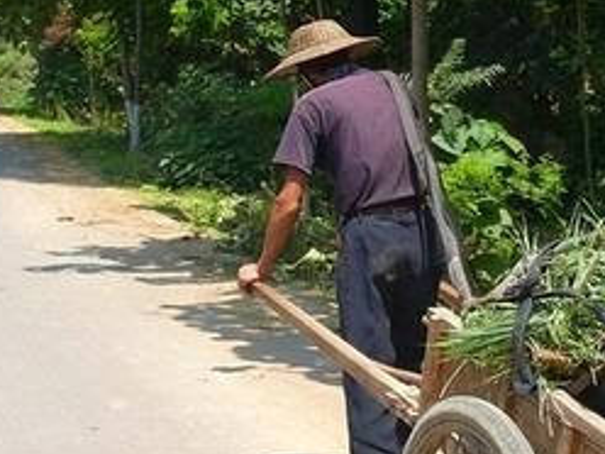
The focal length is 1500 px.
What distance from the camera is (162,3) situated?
2378 centimetres

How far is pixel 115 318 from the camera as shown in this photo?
1008 cm

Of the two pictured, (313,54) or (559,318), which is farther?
(313,54)

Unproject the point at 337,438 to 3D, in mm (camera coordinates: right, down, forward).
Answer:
(166, 981, 7002)

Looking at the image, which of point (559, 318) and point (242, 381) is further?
point (242, 381)

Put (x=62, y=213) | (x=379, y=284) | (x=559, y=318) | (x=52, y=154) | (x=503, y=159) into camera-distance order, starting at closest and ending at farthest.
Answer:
(x=559, y=318)
(x=379, y=284)
(x=503, y=159)
(x=62, y=213)
(x=52, y=154)

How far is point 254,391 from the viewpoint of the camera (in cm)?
796

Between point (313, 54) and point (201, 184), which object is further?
point (201, 184)

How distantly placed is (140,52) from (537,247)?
20.1 m

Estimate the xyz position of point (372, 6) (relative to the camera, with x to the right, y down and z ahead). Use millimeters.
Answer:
(774, -2458, 16601)

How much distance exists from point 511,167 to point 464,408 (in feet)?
19.1

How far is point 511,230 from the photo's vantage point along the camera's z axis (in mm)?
9383

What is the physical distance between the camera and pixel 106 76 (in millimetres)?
32527

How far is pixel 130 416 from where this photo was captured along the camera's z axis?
24.0 ft

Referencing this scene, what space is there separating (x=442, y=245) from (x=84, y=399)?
108 inches

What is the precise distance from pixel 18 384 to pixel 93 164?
15.5 m

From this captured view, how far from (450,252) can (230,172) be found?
13.5 m

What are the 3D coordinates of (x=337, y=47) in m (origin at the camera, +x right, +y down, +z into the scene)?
(0.13, -0.67, 5.61)

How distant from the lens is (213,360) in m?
8.77

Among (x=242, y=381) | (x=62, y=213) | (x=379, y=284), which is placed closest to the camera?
(x=379, y=284)

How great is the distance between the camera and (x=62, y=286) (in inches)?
449

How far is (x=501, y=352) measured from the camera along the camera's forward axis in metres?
4.31

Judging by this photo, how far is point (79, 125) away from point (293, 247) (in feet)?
70.2
